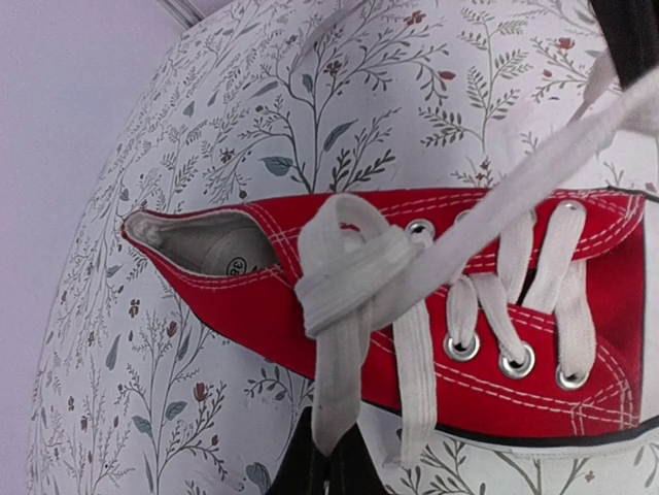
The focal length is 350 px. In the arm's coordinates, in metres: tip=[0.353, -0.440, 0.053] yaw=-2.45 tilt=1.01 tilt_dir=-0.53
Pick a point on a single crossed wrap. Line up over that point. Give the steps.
Single crossed wrap: pixel (345, 273)
Where the gripper would land: (383, 416)
Error right in the picture ≈ 0.026 m, ignoring height (the point only appears left of the landing spot because of the viewpoint)
Error up in the picture ≈ 0.027 m
Picture right, in the arm's axes = (cos(yaw), sin(yaw)) = (cos(-2.45), sin(-2.45)) = (-0.770, -0.638)
Picture up, in the arm's axes = (-sin(yaw), cos(yaw)) = (0.638, -0.770)
Move = error right × picture right + error up × picture up = 0.026 × (-0.770, -0.638) + 0.027 × (0.638, -0.770) = (-0.003, -0.037) m
New position = tip + move = (0.353, -0.440) + (-0.003, -0.037) = (0.350, -0.477) m
Distance to move = √((-0.003)² + (-0.037)²) = 0.037 m
Lined up before moving (within 0.02 m)? 0.037 ≥ 0.02, so no
